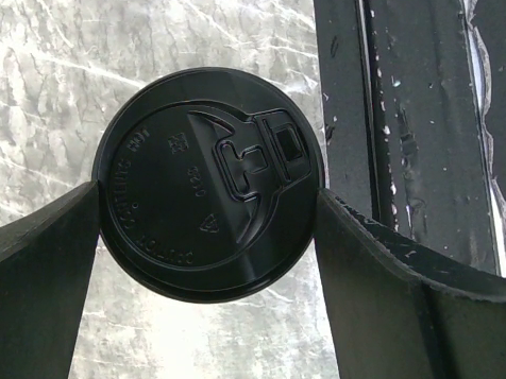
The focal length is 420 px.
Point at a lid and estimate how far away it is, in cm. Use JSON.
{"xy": [209, 172], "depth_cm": 14.8}
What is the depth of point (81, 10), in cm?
29.0
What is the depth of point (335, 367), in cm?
25.9
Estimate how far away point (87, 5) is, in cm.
29.0
